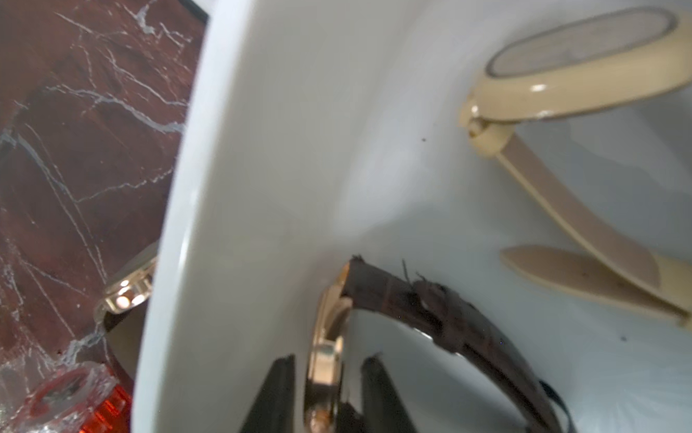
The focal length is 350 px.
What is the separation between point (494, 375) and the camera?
9.6cm

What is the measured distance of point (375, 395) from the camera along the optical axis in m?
0.084

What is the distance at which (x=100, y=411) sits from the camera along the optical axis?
0.549 ft

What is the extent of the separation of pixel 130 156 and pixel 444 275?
0.133 meters

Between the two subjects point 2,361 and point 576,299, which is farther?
point 2,361

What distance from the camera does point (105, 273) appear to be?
0.169 meters

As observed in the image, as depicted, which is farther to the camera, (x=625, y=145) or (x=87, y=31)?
(x=87, y=31)

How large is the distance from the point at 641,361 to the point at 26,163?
0.258 meters

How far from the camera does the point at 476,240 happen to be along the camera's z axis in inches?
3.97

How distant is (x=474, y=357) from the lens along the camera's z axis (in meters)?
0.094

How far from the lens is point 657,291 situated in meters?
0.076

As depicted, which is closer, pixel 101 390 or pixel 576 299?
pixel 576 299

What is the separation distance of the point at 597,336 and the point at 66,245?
223 mm

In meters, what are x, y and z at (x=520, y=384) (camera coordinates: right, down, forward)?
(0.044, 0.039, 0.097)

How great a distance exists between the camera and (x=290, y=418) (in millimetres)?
82

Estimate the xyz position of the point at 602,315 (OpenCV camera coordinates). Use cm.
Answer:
(6.5, 2.3, 9.6)

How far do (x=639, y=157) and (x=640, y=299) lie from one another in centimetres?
2.9

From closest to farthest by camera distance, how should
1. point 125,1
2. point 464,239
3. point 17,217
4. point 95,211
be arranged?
point 464,239 → point 125,1 → point 95,211 → point 17,217

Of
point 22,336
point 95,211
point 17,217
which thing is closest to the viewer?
point 95,211

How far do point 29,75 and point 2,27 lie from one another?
0.027 m

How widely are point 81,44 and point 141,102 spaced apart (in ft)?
0.130

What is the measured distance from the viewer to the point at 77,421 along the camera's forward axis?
0.161m

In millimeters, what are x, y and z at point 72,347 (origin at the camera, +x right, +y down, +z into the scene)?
(-154, 68, 196)
